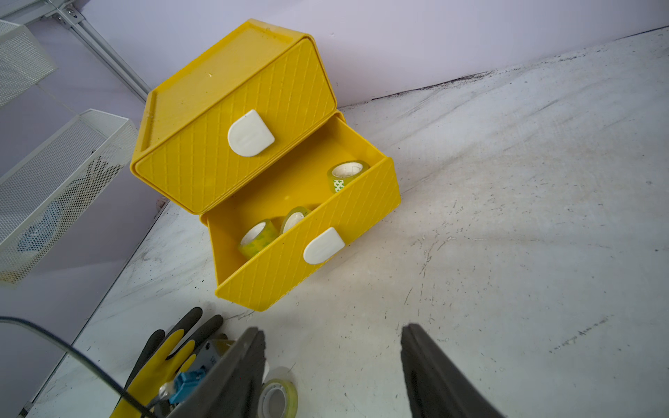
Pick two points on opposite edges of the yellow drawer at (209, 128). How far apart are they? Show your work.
Physical size ≈ 18.6 cm
Edges: (142, 179), (316, 49)
Apparent size = √((316 - 142)² + (179 - 49)²) = 217 px
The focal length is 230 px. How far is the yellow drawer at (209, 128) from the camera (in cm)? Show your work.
Distance from the camera = focal length · physical size / apparent size = 230 · 18.6 / 217 = 19.7 cm
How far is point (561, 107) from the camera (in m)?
0.324
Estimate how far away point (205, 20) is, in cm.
46.9
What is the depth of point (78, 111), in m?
0.535
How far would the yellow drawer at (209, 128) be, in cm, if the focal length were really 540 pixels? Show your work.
Distance from the camera = focal length · physical size / apparent size = 540 · 18.6 / 217 = 46.3 cm
